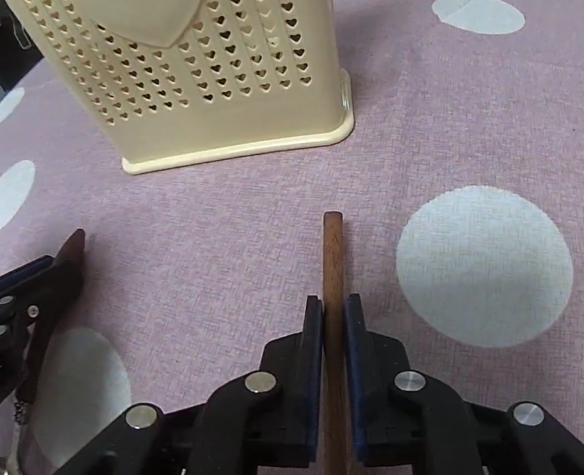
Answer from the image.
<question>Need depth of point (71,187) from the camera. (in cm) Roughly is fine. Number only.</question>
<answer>22</answer>
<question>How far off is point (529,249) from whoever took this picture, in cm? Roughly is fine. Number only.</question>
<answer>13</answer>
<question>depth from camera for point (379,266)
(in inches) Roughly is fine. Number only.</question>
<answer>6</answer>
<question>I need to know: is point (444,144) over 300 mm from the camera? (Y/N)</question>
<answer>N</answer>
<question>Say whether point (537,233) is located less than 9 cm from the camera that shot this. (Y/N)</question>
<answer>N</answer>
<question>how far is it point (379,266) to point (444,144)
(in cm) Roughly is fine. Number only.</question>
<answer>7</answer>
